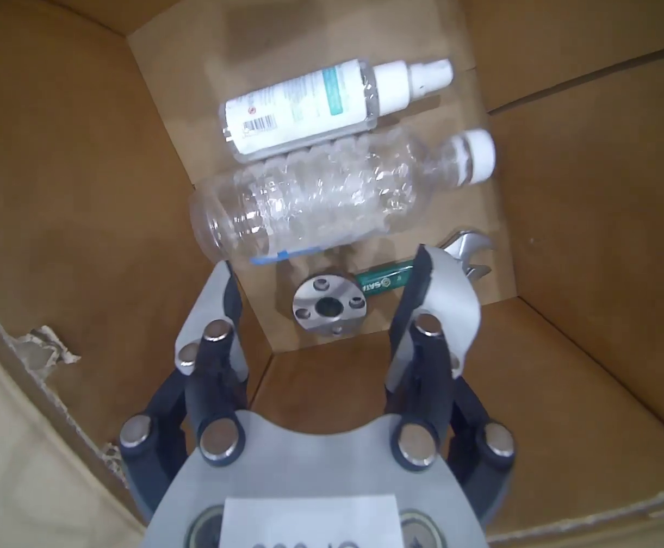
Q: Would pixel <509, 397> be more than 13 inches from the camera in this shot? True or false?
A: false
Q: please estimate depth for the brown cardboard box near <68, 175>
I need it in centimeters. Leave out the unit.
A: 11.4
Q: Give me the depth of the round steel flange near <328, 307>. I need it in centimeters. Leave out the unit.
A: 20.0
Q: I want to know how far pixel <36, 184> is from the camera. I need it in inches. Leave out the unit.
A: 3.9
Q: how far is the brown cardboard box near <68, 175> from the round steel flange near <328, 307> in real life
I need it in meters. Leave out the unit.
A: 0.168
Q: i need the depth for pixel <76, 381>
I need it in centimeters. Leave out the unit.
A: 10.1
